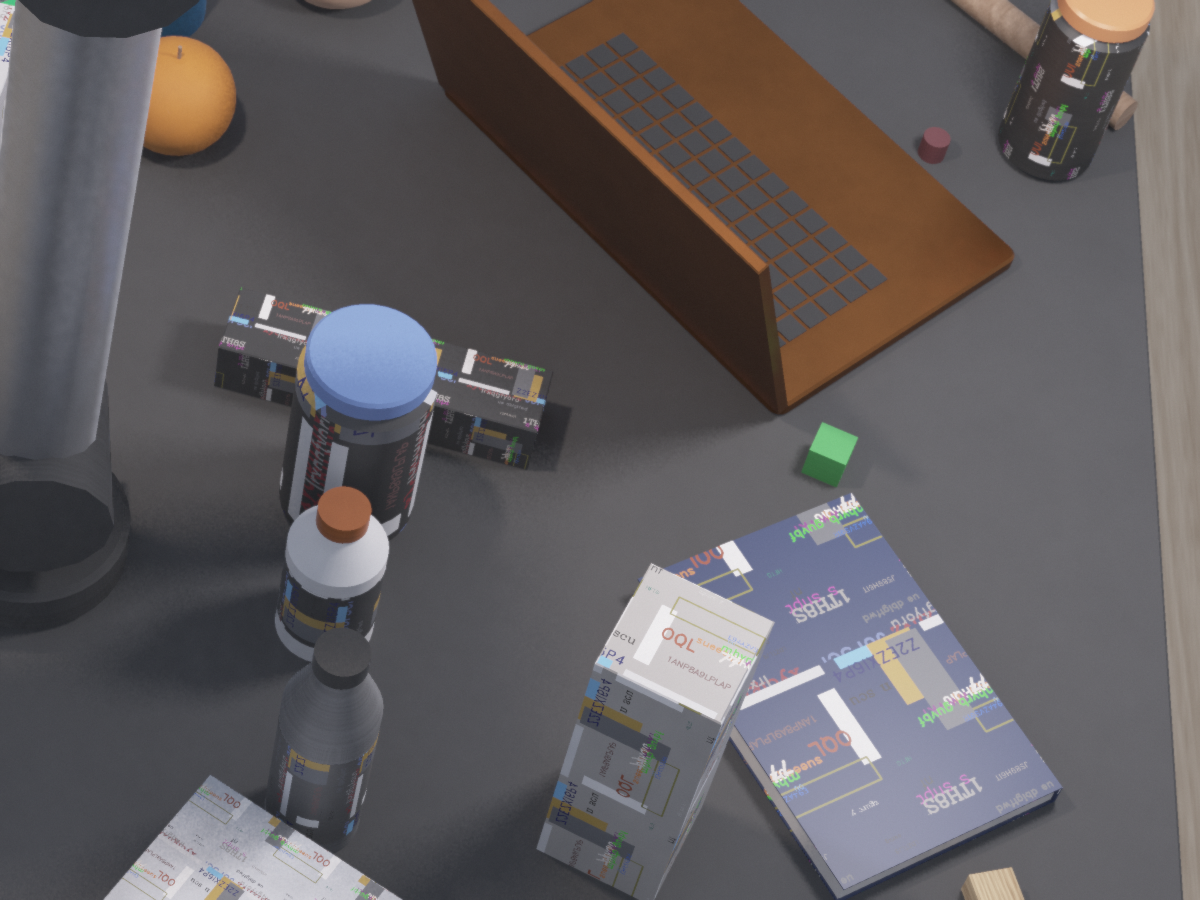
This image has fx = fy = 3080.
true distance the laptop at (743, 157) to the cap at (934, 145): 0.14 meters
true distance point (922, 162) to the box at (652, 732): 0.64 meters
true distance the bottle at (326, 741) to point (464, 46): 0.52 meters
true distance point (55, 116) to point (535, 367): 0.50 meters
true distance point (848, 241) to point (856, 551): 0.25 meters
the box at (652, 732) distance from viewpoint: 1.61 meters
